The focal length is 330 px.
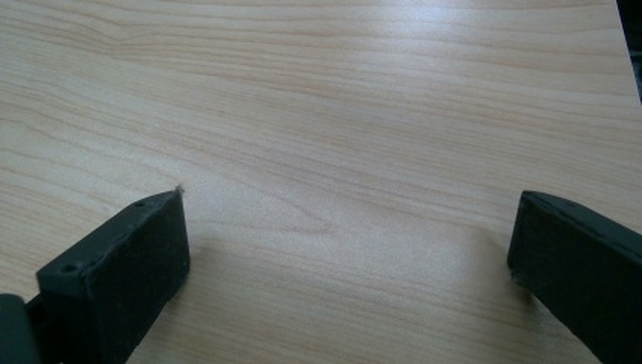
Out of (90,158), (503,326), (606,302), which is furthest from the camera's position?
(90,158)

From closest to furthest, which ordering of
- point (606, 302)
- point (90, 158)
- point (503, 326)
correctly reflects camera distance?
1. point (606, 302)
2. point (503, 326)
3. point (90, 158)

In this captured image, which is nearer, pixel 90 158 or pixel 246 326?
pixel 246 326

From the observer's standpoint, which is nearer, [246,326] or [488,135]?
[246,326]

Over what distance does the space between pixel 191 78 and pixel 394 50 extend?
0.272 ft

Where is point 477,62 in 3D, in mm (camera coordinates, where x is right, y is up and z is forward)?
(64, 48, 133)

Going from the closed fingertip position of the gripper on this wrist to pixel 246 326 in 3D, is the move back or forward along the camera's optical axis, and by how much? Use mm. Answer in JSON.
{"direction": "back", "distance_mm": 23}

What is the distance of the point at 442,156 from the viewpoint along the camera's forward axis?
0.11 meters

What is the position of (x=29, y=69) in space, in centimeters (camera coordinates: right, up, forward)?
(-11.8, 4.5, 13.2)

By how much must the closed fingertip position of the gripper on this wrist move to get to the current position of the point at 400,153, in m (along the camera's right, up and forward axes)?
(0.019, 0.016, 0.002)

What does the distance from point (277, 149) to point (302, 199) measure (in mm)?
21

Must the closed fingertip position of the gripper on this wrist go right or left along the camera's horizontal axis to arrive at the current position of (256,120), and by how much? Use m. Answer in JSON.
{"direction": "left", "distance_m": 0.032}

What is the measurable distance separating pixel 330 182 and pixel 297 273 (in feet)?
0.10

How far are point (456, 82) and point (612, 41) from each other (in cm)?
7.4

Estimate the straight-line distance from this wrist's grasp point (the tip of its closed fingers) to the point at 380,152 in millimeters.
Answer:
21

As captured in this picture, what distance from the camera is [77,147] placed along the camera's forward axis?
0.12m

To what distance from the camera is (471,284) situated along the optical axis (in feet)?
0.31

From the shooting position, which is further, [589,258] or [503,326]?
[503,326]

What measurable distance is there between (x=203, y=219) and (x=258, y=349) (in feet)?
0.14

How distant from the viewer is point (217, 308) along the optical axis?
0.301 feet

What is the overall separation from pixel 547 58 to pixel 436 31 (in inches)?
1.81

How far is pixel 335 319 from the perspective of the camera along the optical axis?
9.1 cm

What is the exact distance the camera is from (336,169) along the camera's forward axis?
112 millimetres

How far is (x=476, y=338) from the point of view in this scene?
0.289 feet

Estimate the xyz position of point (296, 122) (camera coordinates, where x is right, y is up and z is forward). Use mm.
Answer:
(-9, 22, 120)

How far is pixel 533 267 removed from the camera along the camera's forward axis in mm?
77

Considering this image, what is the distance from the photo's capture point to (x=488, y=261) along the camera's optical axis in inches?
3.84
